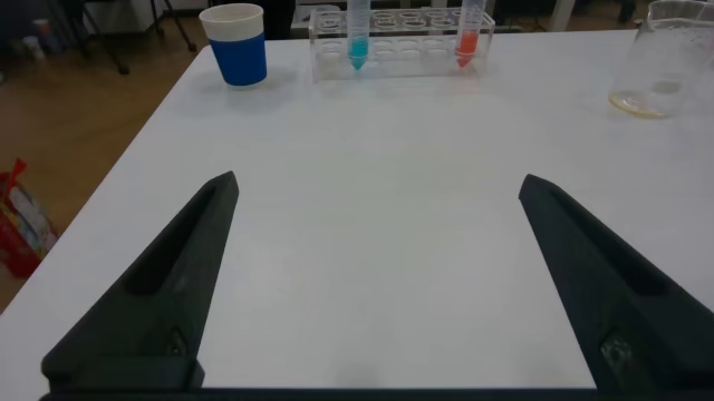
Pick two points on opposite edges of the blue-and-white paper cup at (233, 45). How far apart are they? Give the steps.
Real span: about 6.2 cm
Opposite edges: (212, 47), (263, 44)
Span in pixels = sqrt((263 - 212)^2 + (47 - 44)^2) = 51 px
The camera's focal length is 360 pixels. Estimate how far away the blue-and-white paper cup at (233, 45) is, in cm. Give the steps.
Distance = focal length * real span / span in pixels = 360 * 6.2 / 51 = 43.8 cm
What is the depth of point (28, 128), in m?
1.812
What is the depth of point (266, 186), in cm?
34.1
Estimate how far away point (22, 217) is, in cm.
103.3
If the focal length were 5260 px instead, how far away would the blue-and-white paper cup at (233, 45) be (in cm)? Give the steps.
Distance = focal length * real span / span in pixels = 5260 * 6.2 / 51 = 639.5 cm
